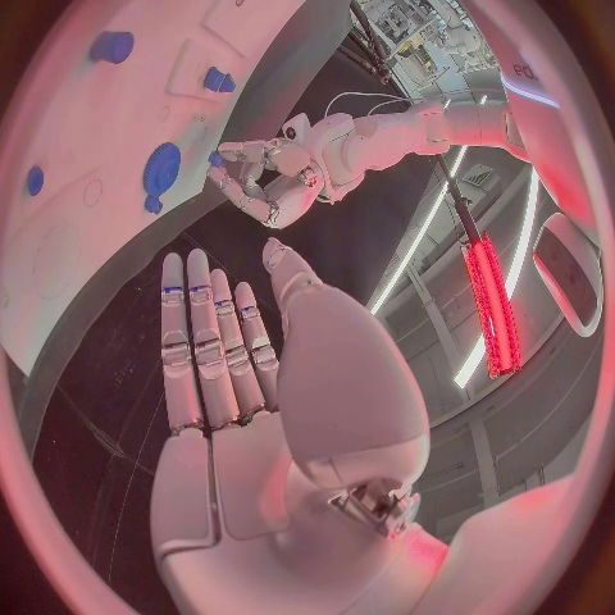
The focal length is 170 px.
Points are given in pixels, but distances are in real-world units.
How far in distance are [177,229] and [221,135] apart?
19.2cm

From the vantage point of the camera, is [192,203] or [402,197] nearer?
[192,203]

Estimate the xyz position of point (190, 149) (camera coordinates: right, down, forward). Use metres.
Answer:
(-0.175, -0.199, 0.195)

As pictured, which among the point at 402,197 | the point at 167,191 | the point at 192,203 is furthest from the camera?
the point at 402,197

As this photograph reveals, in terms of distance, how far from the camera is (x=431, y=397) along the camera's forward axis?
171.3cm

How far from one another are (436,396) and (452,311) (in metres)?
0.923

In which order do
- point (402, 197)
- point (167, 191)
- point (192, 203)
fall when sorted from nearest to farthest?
point (167, 191)
point (192, 203)
point (402, 197)

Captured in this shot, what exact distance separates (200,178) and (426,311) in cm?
262.9

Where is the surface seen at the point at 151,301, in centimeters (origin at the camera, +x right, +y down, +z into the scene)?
(-74.5, -2.0, 66.8)

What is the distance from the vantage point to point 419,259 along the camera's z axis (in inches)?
96.42

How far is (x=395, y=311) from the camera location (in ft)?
8.149

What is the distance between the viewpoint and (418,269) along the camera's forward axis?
90.98 inches

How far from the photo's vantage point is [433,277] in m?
2.149

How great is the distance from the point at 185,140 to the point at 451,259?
9.782 ft

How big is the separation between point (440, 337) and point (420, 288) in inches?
25.92

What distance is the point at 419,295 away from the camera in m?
1.954

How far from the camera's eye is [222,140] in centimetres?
26.4

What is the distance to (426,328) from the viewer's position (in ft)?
6.596

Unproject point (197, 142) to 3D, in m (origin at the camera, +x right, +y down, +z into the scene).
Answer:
(-0.168, -0.212, 0.201)

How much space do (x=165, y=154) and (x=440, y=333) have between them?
2.204 meters

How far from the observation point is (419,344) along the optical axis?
80.44 inches

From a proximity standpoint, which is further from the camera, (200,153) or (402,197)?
(402,197)
